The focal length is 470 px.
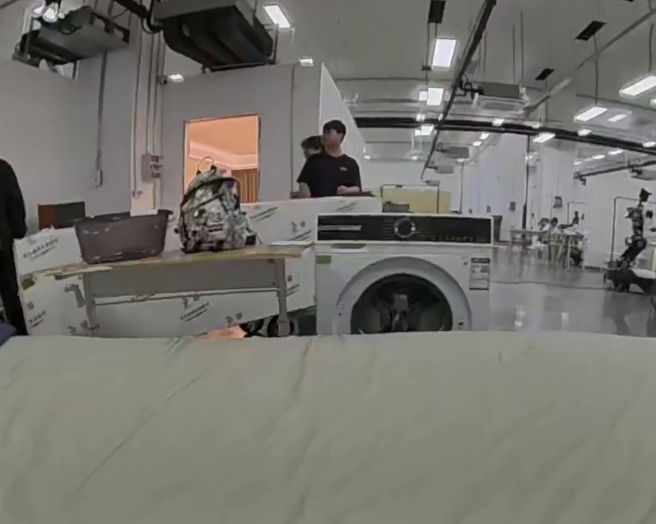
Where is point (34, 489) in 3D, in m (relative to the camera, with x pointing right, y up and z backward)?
(-0.337, -0.219, -0.414)

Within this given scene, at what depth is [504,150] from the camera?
7264 millimetres

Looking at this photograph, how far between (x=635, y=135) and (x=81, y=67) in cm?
851.0

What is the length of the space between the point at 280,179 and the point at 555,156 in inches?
170.17

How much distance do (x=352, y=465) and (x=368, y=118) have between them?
8.021 m

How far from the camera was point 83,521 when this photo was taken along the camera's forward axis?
36.5 centimetres

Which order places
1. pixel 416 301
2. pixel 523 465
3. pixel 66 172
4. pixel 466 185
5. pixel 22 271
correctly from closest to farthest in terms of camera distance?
pixel 523 465 < pixel 416 301 < pixel 22 271 < pixel 66 172 < pixel 466 185

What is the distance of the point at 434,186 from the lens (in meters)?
7.665

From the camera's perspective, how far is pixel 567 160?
6.911 m

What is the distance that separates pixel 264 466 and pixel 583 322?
14.044 feet

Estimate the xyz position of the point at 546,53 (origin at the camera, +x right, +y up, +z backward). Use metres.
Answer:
(3.518, 3.861, -7.219)

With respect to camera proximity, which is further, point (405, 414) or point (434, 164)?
point (434, 164)

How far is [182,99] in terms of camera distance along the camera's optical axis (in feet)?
21.759

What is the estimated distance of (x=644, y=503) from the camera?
32.3cm

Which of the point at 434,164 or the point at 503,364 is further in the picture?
the point at 434,164

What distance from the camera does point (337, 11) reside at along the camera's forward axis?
750.5 centimetres

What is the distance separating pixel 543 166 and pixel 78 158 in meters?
6.833

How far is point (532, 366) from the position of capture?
0.735m

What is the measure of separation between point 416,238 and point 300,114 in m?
5.350

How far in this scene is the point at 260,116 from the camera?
650.6cm

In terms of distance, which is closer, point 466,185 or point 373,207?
point 373,207

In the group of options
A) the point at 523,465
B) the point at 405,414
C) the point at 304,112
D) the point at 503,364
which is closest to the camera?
the point at 523,465

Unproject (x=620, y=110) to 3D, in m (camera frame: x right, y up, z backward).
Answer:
(4.695, 2.871, -6.760)
